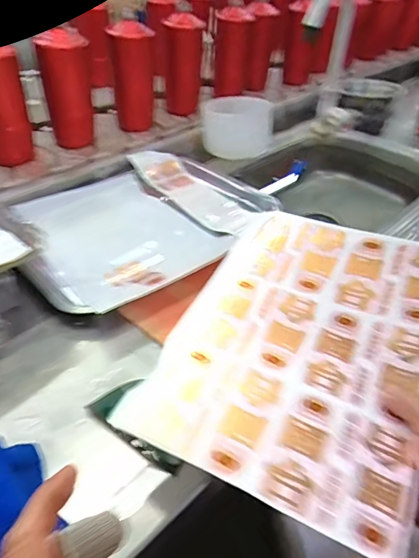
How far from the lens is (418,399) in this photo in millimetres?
314

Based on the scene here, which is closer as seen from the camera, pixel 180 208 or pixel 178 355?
pixel 178 355

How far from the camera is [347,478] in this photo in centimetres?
27.7

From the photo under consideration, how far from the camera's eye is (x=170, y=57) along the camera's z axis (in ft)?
2.829

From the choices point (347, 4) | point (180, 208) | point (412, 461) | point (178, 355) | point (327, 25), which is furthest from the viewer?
point (327, 25)

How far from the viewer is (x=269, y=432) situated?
29.9 centimetres

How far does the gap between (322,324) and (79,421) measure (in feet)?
0.756

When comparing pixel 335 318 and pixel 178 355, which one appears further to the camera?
pixel 335 318

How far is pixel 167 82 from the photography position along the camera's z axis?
90.0 centimetres

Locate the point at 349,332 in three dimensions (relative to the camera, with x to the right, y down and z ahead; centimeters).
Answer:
(12.3, 4.7, 37.2)

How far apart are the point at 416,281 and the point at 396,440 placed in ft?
0.507

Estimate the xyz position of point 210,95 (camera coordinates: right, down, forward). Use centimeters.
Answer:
(0.2, -42.6, 98.3)

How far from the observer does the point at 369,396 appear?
32.9 centimetres

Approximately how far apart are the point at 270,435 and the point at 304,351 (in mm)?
88

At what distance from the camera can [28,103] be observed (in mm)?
674

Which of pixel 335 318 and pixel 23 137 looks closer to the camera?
pixel 335 318

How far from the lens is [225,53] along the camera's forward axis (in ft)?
3.156

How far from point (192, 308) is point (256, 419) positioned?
0.122 meters

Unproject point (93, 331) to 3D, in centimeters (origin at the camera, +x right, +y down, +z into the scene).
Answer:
(-12.2, 5.6, 44.5)

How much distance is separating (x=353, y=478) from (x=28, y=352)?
0.318 m

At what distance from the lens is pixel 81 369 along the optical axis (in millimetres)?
406

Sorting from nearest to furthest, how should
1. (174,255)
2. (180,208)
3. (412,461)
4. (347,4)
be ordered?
(412,461) → (174,255) → (180,208) → (347,4)

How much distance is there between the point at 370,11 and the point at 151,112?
0.899 meters
